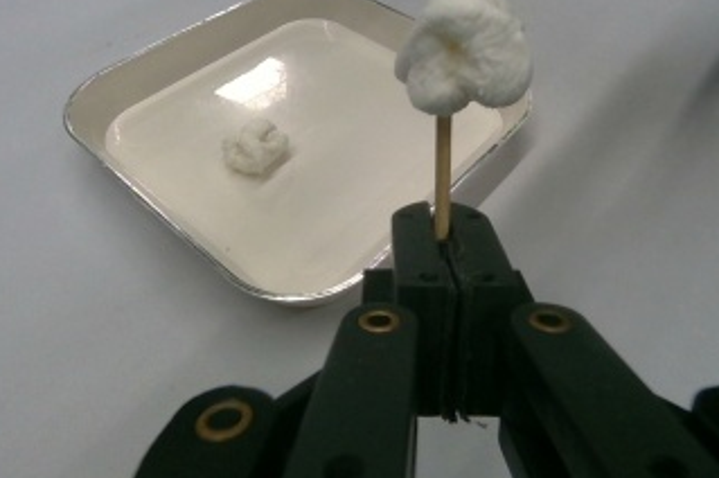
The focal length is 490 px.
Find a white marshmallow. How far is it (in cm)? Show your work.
Location: (463, 62)
Edge pixels: (402, 50), (528, 50)
Span in the image = 528 - 402 = 126 px
Real span: about 2.3 cm
Distance = focal length * real span / span in the image = 490 * 2.3 / 126 = 8.9 cm
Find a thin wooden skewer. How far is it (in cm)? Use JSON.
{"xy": [442, 217], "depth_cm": 9.7}
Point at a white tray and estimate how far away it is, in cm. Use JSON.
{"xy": [285, 62], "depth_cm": 24.1}
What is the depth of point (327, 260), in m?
0.17
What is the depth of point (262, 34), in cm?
25.2
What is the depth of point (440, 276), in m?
0.08
